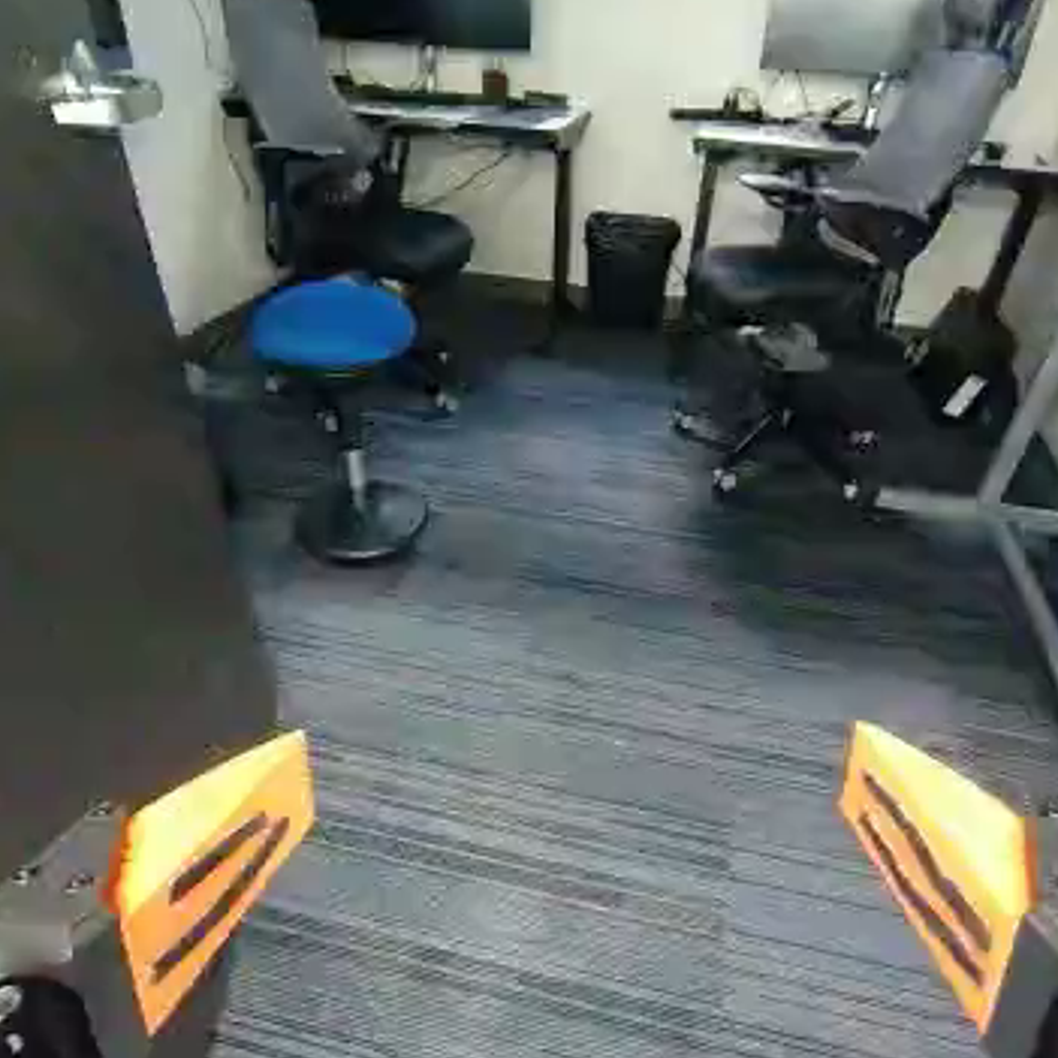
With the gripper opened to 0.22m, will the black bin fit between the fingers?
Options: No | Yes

No

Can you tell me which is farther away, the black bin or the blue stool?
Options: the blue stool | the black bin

the black bin

